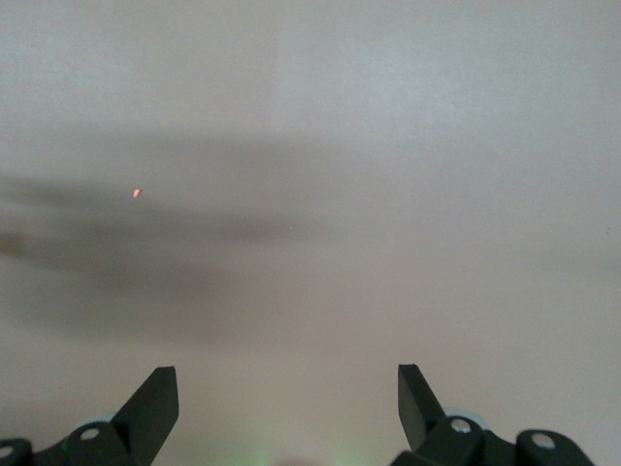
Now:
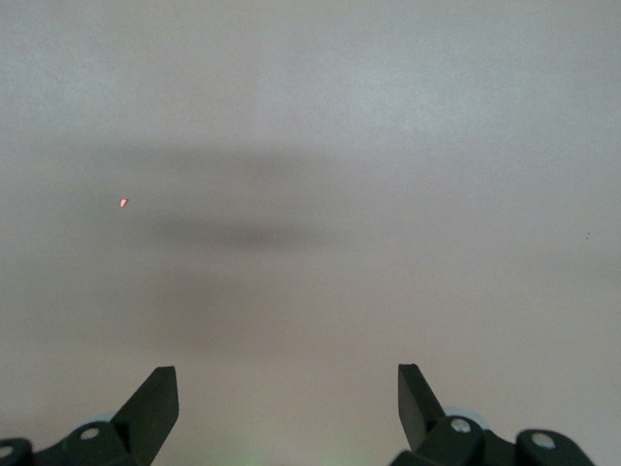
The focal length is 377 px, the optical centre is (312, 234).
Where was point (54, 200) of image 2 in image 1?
[66, 189]
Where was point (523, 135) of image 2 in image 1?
[546, 127]
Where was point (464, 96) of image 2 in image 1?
[487, 87]
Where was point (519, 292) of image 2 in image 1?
[536, 287]
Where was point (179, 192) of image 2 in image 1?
[193, 183]
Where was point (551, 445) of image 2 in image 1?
on the gripper
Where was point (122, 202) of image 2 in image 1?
[135, 192]
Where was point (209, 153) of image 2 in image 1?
[224, 143]
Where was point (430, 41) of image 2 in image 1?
[454, 29]
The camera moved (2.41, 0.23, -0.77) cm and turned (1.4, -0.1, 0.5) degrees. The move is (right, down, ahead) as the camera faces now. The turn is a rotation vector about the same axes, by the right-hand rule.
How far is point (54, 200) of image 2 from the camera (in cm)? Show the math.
Same point in image 1: (66, 189)
Lens distortion: small
Corrected for the turn = (66, 189) rotated by (-1.4, 0.1, -0.5) degrees = (67, 200)
Disparity in x = 67 - 54 = 13 px
Pixels from centre = 67 - 312 = -245 px
Depth = (focal length * move right - pixels from centre * move ahead) / disparity = (377 * 2.41 - (-245) * (-0.77)) / 13 = (908.57 - 188.65) / 13 = 719.92 / 13 = 55.4 cm
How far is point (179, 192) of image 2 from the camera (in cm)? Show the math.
Same point in image 1: (193, 183)
Lens distortion: small
Corrected for the turn = (193, 183) rotated by (-1.4, 0.1, -0.5) degrees = (194, 193)
Disparity in x = 194 - 179 = 15 px
Pixels from centre = 194 - 312 = -118 px
Depth = (focal length * move right - pixels from centre * move ahead) / disparity = (377 * 2.41 - (-118) * (-0.77)) / 15 = (908.57 - 90.86) / 15 = 817.71 / 15 = 54.5 cm
